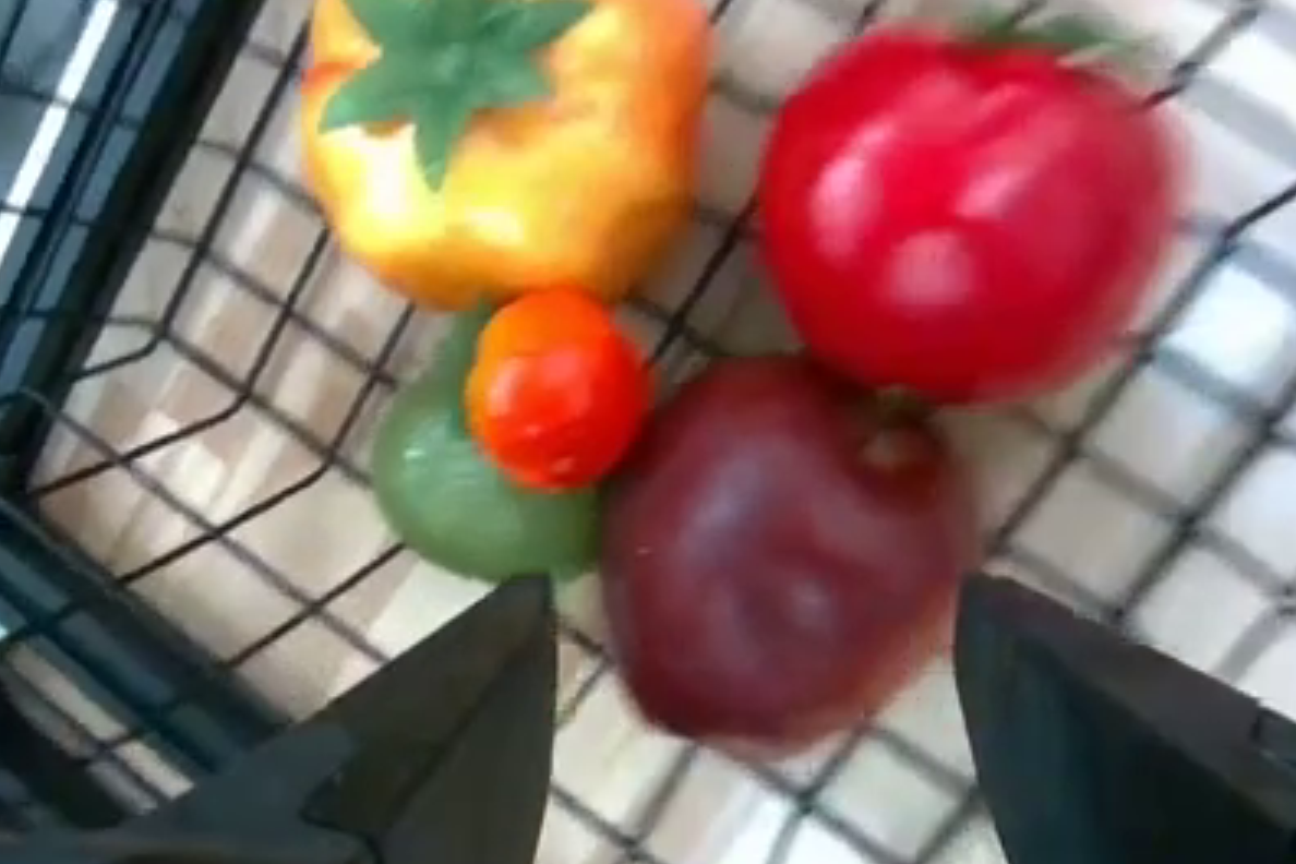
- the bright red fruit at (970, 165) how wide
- 6.4 centimetres
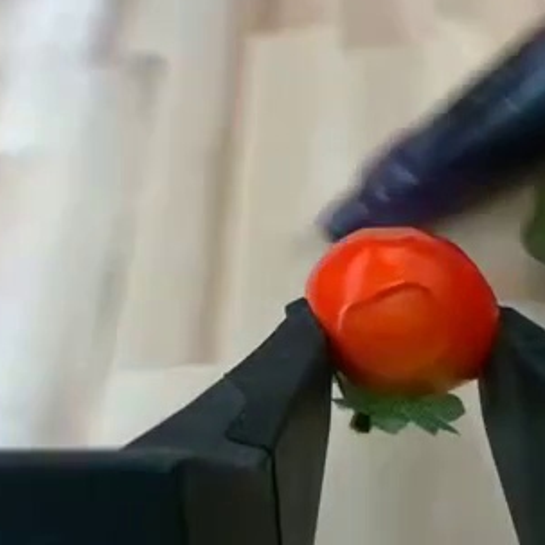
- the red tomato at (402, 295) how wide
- 2.7 centimetres
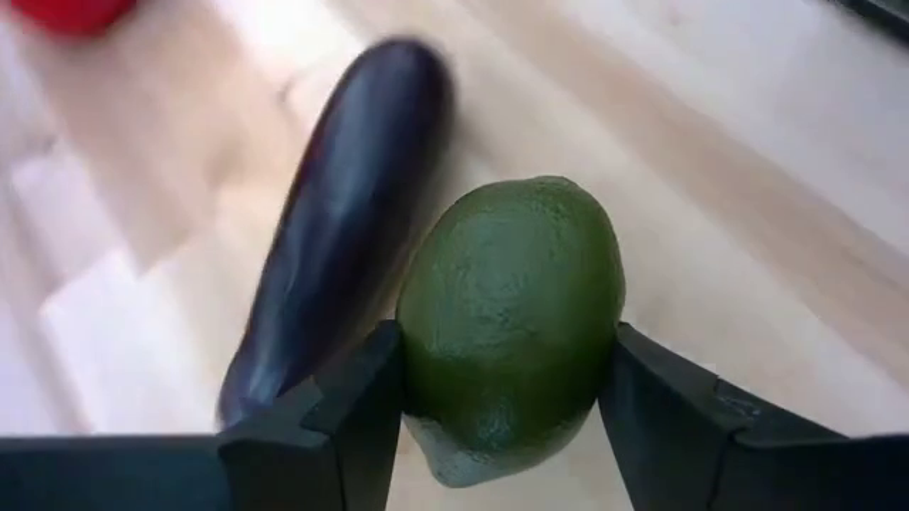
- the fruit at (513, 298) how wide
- 4.3 centimetres
